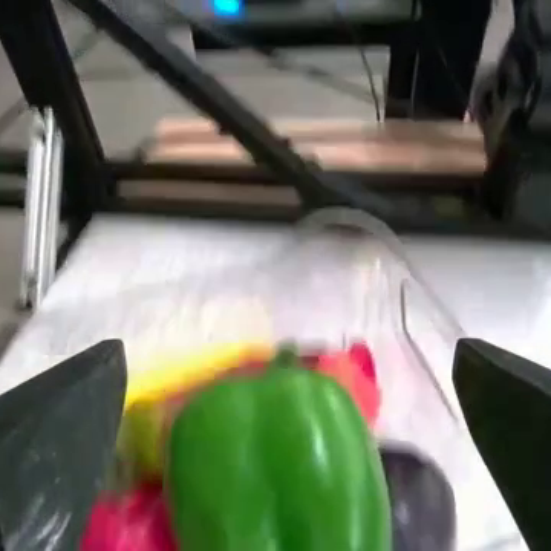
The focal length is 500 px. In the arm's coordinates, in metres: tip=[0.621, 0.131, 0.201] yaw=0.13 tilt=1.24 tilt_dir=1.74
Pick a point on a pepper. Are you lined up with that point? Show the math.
Pepper: pixel (274, 479)
Going straight down, the gripper lands at: (297, 460)
Offset right in the image ≈ -0.006 m
Offset up in the image ≈ -0.002 m
Image right, in the arm's axes = (cos(yaw), sin(yaw)) = (cos(0.13), sin(0.13)) = (0.992, 0.130)
Image up, in the arm's axes = (-sin(yaw), cos(yaw)) = (-0.130, 0.992)
Move = offset right * image right + offset up * image up = -0.006 * (0.992, 0.130) + (-0.002) * (-0.130, 0.992) = (-0.006, -0.003) m
New position = tip + move = (0.621, 0.131) + (-0.006, -0.003) = (0.615, 0.128) m
Distance to move = sqrt((-0.006)^2 + (-0.003)^2) = 0.007 m
Lined up (within 0.02 m)? 0.007 < 0.02, so yes
